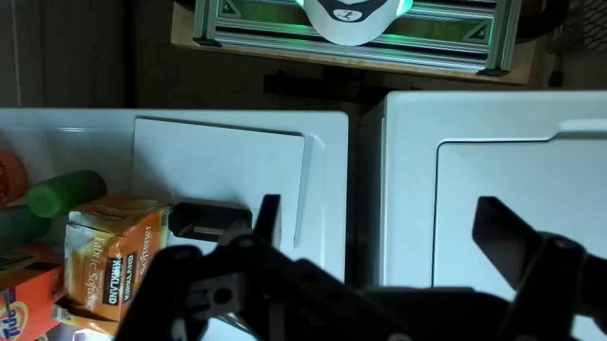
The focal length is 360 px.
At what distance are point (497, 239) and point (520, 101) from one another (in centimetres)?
55.4

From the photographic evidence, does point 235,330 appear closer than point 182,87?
Yes

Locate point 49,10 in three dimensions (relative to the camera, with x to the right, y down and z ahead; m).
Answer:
(-0.841, -0.532, 1.204)

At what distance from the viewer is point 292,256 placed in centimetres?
64.7

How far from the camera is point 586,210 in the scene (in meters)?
0.595

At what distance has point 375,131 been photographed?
67.8cm

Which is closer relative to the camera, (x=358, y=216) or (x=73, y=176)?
(x=73, y=176)

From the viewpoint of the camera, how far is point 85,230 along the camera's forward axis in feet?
1.766

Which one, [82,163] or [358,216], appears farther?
[358,216]

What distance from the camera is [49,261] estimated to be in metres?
0.597

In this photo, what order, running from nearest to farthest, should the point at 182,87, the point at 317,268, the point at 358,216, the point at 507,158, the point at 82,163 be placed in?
the point at 317,268, the point at 507,158, the point at 82,163, the point at 358,216, the point at 182,87

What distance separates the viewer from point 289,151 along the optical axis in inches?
24.92

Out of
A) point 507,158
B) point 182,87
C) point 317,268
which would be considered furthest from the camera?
point 182,87

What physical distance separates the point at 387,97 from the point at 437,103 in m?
0.085

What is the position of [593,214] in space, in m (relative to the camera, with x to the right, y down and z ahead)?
(0.482, 0.073, 0.594)

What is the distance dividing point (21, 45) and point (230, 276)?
135.7 centimetres

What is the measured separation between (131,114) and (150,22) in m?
1.142

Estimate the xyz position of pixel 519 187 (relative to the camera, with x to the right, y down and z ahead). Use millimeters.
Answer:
(364, 29, 603)

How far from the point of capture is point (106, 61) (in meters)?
1.481

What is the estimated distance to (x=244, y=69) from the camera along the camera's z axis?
156.5cm

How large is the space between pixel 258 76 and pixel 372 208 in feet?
3.432

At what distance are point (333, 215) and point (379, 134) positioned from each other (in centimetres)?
16.8

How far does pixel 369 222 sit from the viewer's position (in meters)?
0.719
